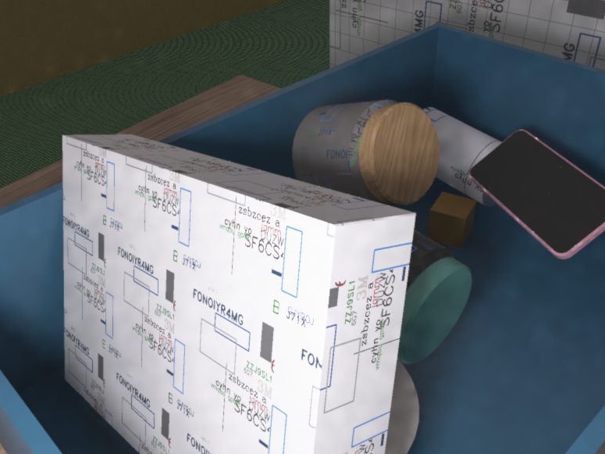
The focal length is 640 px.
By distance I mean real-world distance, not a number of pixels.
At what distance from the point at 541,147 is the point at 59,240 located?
44.6cm

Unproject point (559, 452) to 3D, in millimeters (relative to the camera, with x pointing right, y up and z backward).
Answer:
(194, -171, -483)

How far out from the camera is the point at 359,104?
0.50m

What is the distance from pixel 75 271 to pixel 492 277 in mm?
397

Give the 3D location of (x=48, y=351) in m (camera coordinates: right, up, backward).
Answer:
(-0.218, -0.106, -0.546)

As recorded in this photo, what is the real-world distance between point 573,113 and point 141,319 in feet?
1.62

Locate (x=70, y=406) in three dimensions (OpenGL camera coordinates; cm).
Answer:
(-19.3, -14.9, -53.0)

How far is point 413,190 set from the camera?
19.22 inches

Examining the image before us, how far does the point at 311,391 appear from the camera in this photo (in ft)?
0.98

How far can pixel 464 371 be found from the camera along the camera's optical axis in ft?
1.80

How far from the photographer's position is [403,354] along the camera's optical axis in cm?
43.6

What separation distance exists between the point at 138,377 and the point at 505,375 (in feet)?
1.00

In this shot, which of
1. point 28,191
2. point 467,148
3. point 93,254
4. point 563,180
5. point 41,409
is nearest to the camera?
point 93,254

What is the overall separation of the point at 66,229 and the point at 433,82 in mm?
484

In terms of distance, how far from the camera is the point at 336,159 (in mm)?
483

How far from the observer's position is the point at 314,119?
0.52 meters

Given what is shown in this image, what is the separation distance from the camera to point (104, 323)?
0.46m

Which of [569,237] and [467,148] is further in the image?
[467,148]

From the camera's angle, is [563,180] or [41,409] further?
[563,180]

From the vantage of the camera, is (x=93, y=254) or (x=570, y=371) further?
(x=570, y=371)

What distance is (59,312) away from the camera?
537mm

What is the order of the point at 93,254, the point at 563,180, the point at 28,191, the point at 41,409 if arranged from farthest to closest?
the point at 28,191 → the point at 563,180 → the point at 41,409 → the point at 93,254

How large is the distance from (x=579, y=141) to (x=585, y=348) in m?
0.23
